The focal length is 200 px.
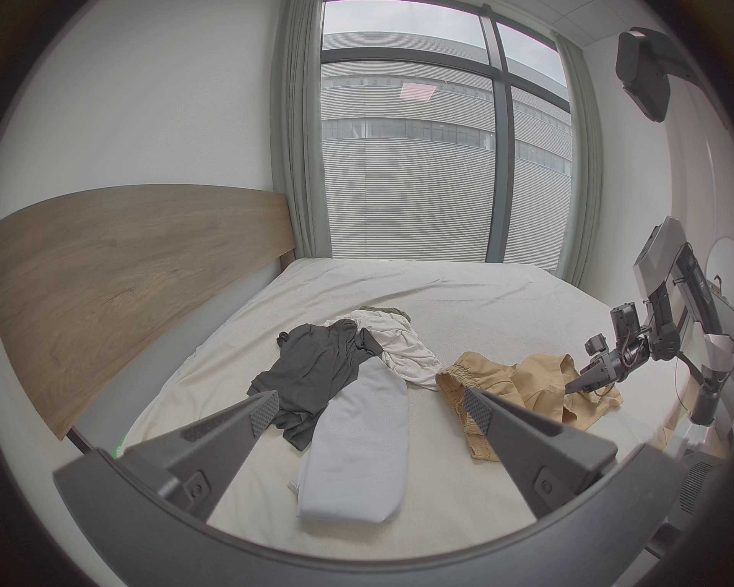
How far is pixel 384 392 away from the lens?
0.383 meters

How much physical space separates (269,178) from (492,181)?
1.701m

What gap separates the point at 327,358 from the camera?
1.423 ft

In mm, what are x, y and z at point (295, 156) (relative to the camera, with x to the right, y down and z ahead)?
(-468, -895, 1089)

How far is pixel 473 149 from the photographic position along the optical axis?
122.9 cm

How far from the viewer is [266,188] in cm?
111.2

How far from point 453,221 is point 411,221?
349 millimetres

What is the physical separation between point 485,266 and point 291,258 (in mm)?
1406

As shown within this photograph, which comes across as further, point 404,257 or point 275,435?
point 404,257

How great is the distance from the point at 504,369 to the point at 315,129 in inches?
60.43

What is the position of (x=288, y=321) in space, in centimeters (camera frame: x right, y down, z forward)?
(-26.5, 9.4, 63.6)

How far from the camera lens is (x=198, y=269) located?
0.522m

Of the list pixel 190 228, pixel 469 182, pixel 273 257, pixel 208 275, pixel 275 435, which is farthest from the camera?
pixel 469 182

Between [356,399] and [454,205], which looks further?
[454,205]

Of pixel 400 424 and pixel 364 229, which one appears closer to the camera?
pixel 400 424

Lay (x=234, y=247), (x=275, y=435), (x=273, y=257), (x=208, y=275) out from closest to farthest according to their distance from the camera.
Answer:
(x=275, y=435) < (x=208, y=275) < (x=234, y=247) < (x=273, y=257)

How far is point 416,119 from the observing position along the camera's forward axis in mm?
1166

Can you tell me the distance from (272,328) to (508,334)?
0.764 meters

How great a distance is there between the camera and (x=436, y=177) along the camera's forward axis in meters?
1.335

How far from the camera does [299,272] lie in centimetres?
110.0

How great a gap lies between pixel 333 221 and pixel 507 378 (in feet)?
4.790

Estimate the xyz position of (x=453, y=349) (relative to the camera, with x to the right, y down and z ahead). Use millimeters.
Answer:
(241, 158, 514)

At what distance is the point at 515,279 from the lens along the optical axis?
40.37 inches
